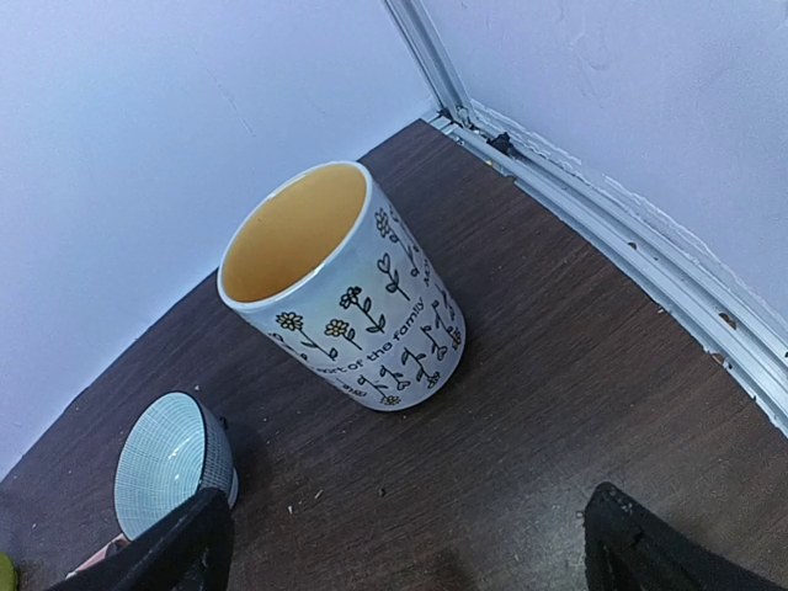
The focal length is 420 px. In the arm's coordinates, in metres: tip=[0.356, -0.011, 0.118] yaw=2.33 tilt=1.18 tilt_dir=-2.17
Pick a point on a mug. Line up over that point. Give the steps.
Mug: pixel (324, 270)
Going straight down, the gripper lands at: (516, 546)
Offset right in the picture ≈ -0.028 m
Offset up in the picture ≈ 0.088 m
Picture right, in the arm's axes = (cos(yaw), sin(yaw)) = (cos(2.33), sin(2.33)) = (-0.688, 0.725)
Picture up, in the arm's axes = (-sin(yaw), cos(yaw)) = (-0.725, -0.688)
Move = offset right * picture right + offset up * picture up = -0.028 * (-0.688, 0.725) + 0.088 * (-0.725, -0.688) = (-0.045, -0.081) m
Target = tip + move = (0.356, -0.011) + (-0.045, -0.081) = (0.311, -0.092) m
Length of the move = sqrt((-0.045)^2 + (-0.081)^2) = 0.093 m
Lined up before the move (within 0.02 m)? 0.093 >= 0.02, so no
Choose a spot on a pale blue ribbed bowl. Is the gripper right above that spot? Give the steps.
Pale blue ribbed bowl: pixel (176, 454)
Going straight down, the gripper lands at: (516, 546)
Offset right in the picture ≈ -0.231 m
Offset up in the picture ≈ 0.065 m
Picture right, in the arm's axes = (cos(yaw), sin(yaw)) = (cos(2.33), sin(2.33)) = (-0.688, 0.725)
Picture up, in the arm's axes = (-sin(yaw), cos(yaw)) = (-0.725, -0.688)
Move = offset right * picture right + offset up * picture up = -0.231 * (-0.688, 0.725) + 0.065 * (-0.725, -0.688) = (0.112, -0.212) m
Target = tip + move = (0.356, -0.011) + (0.112, -0.212) = (0.468, -0.223) m
Length of the move = sqrt(0.112^2 + (-0.212)^2) = 0.240 m
Lined up (within 0.02 m)? 0.240 >= 0.02, so no
